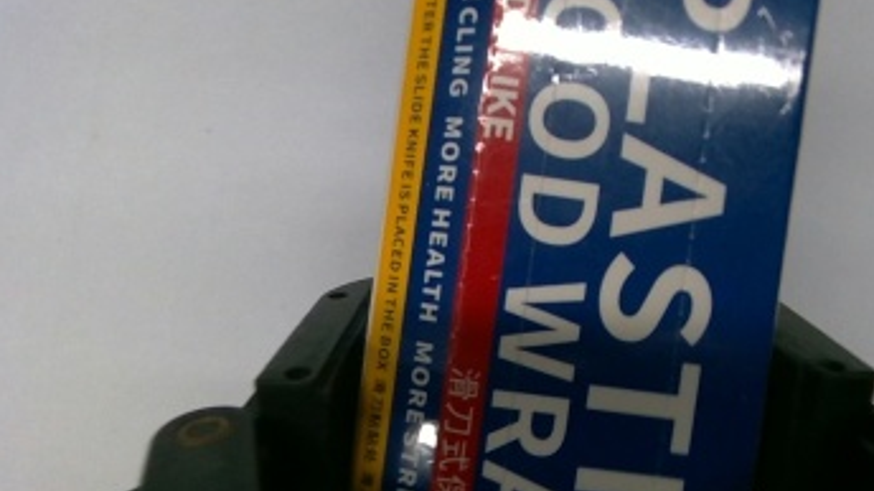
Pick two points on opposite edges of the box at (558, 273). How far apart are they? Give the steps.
Real size ≈ 4.4 cm
Edge pixels: (382, 250), (772, 303)
Size in pixels = √((772 - 382)² + (303 - 250)²) = 394 px
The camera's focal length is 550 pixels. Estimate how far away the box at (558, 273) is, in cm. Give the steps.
Depth = focal length · real size / size in pixels = 550 · 4.4 / 394 = 6.1 cm
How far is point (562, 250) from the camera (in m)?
0.061
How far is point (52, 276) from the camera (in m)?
0.129
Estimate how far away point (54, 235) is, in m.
0.128
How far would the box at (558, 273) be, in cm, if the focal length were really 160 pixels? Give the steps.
Depth = focal length · real size / size in pixels = 160 · 4.4 / 394 = 1.8 cm
